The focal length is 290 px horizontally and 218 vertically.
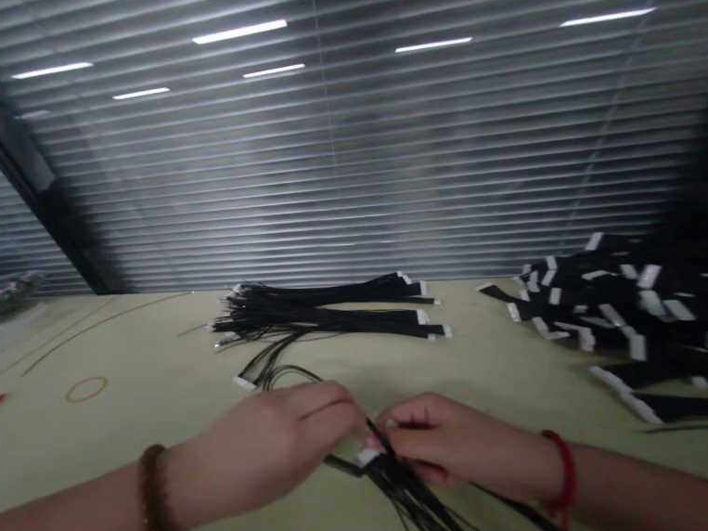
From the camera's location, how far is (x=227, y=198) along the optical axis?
0.487 metres

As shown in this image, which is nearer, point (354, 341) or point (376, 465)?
point (376, 465)

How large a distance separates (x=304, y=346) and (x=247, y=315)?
4.90 inches

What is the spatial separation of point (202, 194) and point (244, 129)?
157 mm

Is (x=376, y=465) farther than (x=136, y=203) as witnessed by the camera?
No

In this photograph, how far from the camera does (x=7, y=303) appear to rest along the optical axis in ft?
1.487

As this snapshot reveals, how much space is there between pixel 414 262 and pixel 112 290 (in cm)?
66.0

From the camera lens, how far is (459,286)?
522 mm

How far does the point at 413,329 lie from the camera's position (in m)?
0.406

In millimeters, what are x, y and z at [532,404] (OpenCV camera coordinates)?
(159, 169, 296)

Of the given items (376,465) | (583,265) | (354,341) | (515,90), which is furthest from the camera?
(583,265)

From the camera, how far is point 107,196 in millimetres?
475

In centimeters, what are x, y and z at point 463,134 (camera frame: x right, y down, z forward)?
(14.9, -24.2, 44.5)

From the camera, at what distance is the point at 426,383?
0.318 meters

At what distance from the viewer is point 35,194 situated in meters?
0.437

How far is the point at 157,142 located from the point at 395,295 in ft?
1.645

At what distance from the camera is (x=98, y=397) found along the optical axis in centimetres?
29.1

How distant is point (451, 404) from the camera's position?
0.234m

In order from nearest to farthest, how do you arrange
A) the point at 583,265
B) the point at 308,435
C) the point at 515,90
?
1. the point at 308,435
2. the point at 515,90
3. the point at 583,265

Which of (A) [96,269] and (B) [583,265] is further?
(A) [96,269]

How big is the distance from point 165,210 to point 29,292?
378 mm

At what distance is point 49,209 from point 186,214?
0.821 feet

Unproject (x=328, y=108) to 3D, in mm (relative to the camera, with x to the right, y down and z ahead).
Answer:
(-38, -291, 415)
